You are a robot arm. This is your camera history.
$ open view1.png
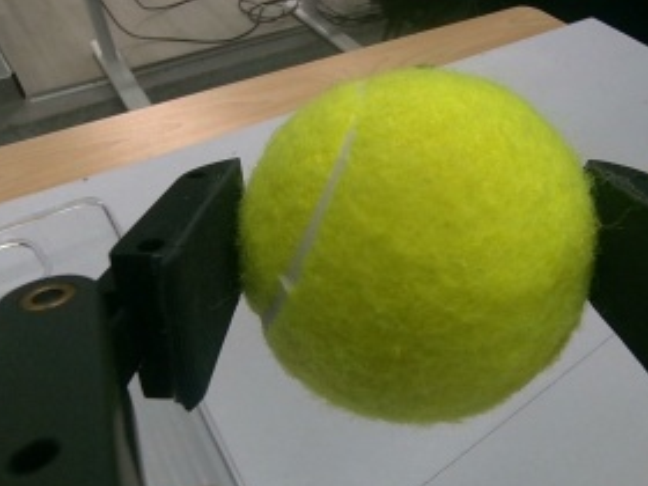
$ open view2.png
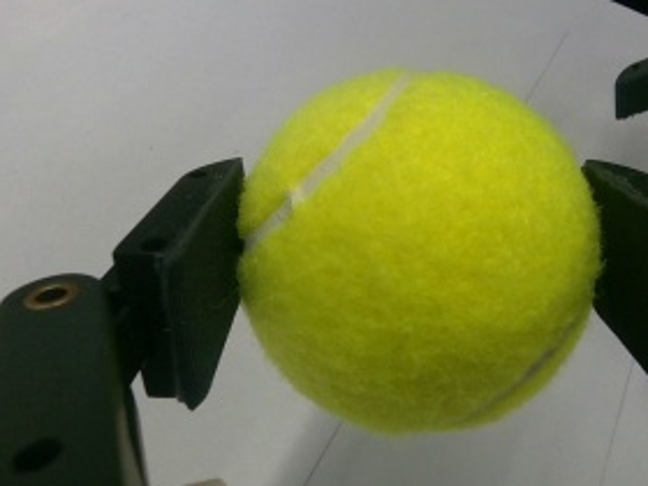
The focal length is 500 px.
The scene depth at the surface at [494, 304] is 7.9 cm.
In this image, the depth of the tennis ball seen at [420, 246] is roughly 7.8 cm.
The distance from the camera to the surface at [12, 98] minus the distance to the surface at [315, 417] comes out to 6.4 cm.
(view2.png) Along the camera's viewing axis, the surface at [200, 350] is 8.7 cm out.
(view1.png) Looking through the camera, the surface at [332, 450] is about 24.4 cm away.
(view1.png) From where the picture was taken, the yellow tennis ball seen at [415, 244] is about 7.7 cm away.
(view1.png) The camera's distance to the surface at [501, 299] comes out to 7.7 cm.
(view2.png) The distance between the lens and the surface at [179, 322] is 8.1 cm.
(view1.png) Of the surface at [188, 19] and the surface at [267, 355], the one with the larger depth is the surface at [188, 19].
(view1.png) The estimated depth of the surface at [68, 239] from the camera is 33.9 cm.
